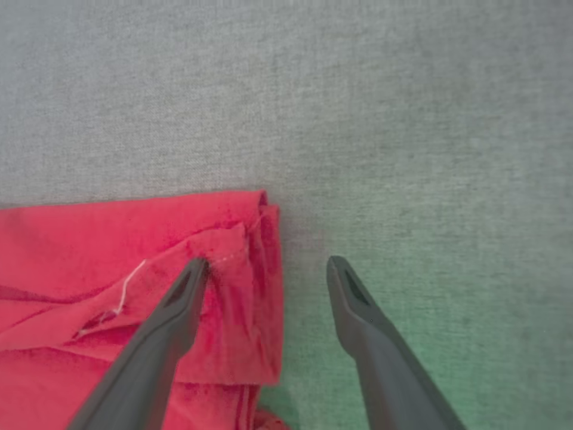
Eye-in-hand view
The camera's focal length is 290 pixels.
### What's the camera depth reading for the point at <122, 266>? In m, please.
The depth is 0.127 metres.

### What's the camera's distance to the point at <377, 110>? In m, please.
Depth: 0.118 metres.

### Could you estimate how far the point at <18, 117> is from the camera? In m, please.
Looks like 0.164 metres.

